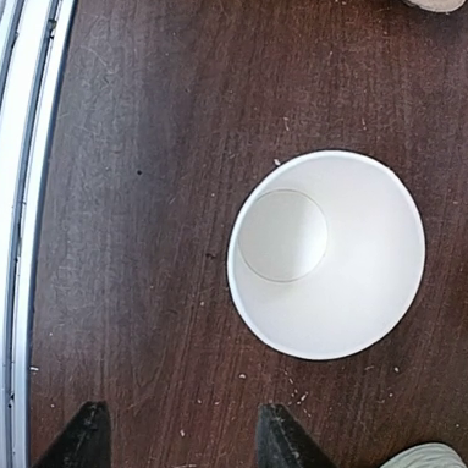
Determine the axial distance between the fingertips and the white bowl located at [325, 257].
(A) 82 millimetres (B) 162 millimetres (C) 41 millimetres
B
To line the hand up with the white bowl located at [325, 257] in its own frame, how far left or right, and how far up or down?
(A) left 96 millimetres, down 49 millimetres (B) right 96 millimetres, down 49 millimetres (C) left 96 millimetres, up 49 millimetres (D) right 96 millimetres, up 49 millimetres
B
